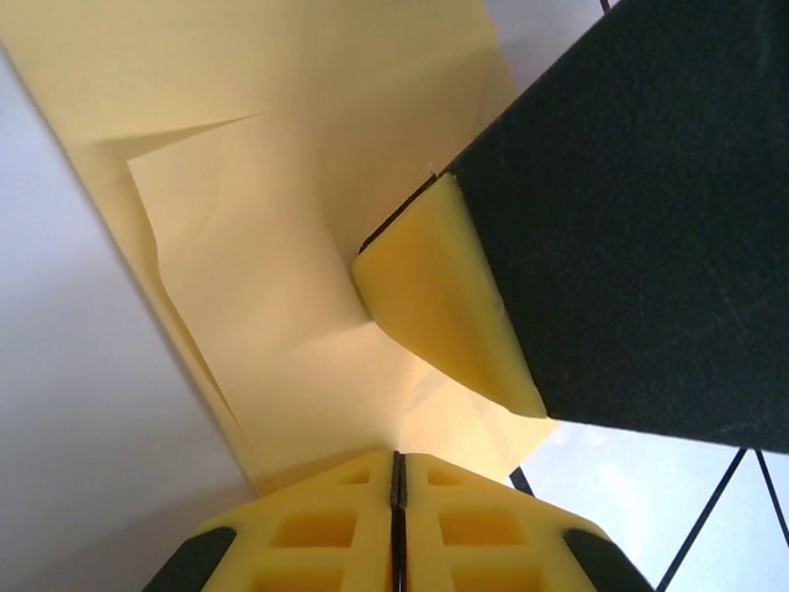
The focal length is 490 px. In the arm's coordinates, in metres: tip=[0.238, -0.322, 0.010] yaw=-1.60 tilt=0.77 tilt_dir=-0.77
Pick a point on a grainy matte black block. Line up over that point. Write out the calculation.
Grainy matte black block: at (641, 222)
Spot straight below the gripper: (390, 472)
Gap right in the picture ≈ -0.006 m, after correcting for the viewing angle (in raw pixels, the point is right of the landing spot)
Gap up in the picture ≈ 0.039 m
Picture right, in the arm's axes = (cos(yaw), sin(yaw)) = (cos(-1.60), sin(-1.60)) = (-0.029, -1.000)
Picture up, in the arm's axes = (-sin(yaw), cos(yaw)) = (1.000, -0.029)
Move = gap right × picture right + gap up × picture up = -0.006 × (-0.029, -1.000) + 0.039 × (1.000, -0.029) = (0.039, 0.005) m
Goal = tip + move = (0.238, -0.322) + (0.039, 0.005) = (0.277, -0.317) m
Distance to move = √(0.039² + 0.005²) = 0.039 m
Already lined up (within 0.02 m)? 0.039 ≥ 0.02, so no
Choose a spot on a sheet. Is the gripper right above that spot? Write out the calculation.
Sheet: at (284, 283)
Spot straight below the gripper: (390, 472)
Gap right in the picture ≈ -0.022 m
Gap up in the picture ≈ 0.036 m
Picture right, in the arm's axes = (cos(yaw), sin(yaw)) = (cos(-1.60), sin(-1.60)) = (-0.029, -1.000)
Picture up, in the arm's axes = (-sin(yaw), cos(yaw)) = (1.000, -0.029)
Move = gap right × picture right + gap up × picture up = -0.022 × (-0.029, -1.000) + 0.036 × (1.000, -0.029) = (0.037, 0.021) m
Goal = tip + move = (0.238, -0.322) + (0.037, 0.021) = (0.275, -0.301) m
Distance to move = √(0.037² + 0.021²) = 0.043 m
Lined up (within 0.02 m)? 0.043 ≥ 0.02, so no
